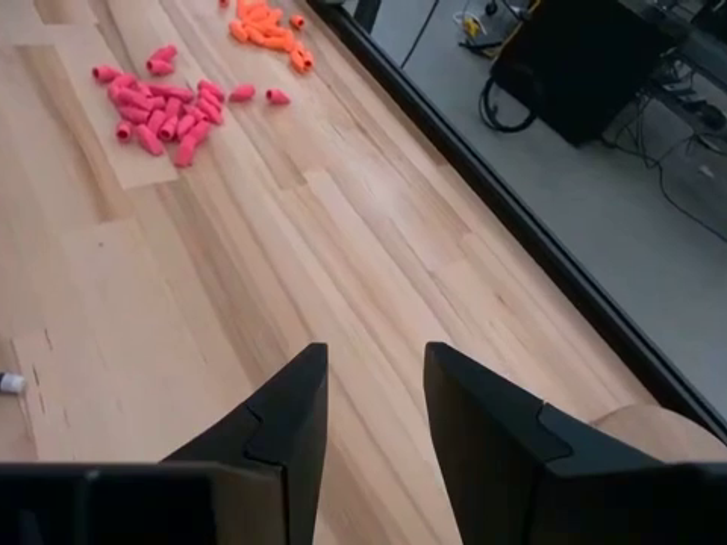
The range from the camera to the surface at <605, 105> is 219.7 centimeters.
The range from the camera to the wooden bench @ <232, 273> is 32.1 centimeters.
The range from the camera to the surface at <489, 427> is 7.4 centimeters.
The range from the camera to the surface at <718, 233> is 227.8 centimeters.
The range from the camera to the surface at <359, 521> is 25.3 centimeters.
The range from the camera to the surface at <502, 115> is 227.3 centimeters.
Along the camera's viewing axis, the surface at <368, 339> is 32.5 centimeters out.
